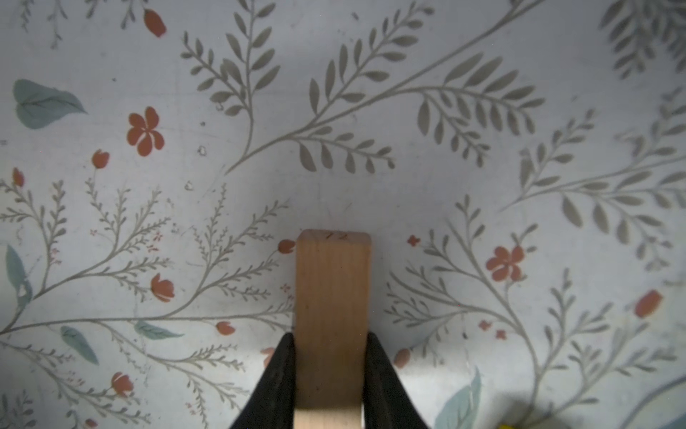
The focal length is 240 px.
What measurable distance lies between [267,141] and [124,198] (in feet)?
0.214

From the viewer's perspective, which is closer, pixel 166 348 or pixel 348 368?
pixel 348 368

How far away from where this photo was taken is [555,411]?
0.091m

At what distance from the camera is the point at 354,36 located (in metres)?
0.081

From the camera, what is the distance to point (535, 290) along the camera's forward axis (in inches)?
3.37

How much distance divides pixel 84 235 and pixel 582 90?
0.193 metres

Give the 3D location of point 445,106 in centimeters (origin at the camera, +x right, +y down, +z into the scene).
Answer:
(3.8, -3.2, 8.1)

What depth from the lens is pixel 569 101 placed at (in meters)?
0.076

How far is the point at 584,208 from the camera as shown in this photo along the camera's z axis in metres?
0.080

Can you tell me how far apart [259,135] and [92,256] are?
3.60 inches

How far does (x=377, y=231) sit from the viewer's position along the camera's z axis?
8.9 centimetres

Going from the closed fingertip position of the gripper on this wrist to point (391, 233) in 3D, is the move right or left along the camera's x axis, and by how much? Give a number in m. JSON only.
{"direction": "right", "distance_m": 0.023}

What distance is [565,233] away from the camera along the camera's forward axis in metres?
0.082

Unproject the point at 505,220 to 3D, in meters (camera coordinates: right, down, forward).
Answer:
(0.061, 0.003, 0.083)

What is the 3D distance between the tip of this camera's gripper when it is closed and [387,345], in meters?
0.023

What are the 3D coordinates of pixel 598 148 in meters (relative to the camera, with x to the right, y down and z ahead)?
(0.086, -0.018, 0.077)

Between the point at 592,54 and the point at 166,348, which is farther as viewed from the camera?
the point at 166,348

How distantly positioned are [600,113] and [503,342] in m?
0.079

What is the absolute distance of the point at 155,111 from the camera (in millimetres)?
92

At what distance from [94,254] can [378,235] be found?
0.122 m

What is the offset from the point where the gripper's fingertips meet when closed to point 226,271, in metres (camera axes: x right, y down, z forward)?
(-0.042, -0.027, 0.004)

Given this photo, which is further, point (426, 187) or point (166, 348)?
point (166, 348)

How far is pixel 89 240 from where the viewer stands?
0.104 metres

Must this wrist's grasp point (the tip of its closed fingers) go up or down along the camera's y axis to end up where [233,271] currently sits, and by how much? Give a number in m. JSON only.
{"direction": "up", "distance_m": 0.027}

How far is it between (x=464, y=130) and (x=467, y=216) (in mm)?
28
